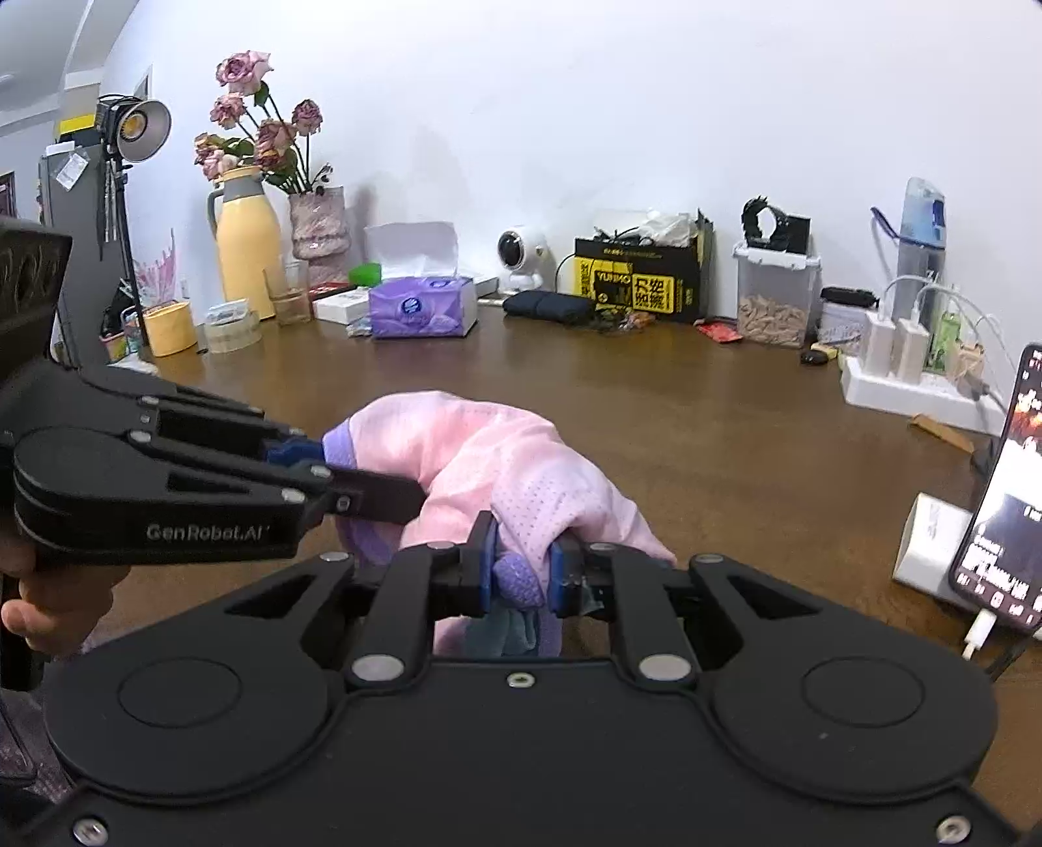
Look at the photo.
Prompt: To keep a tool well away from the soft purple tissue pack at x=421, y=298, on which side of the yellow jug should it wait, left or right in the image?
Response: Left

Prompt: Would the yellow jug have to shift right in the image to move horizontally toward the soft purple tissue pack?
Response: Yes

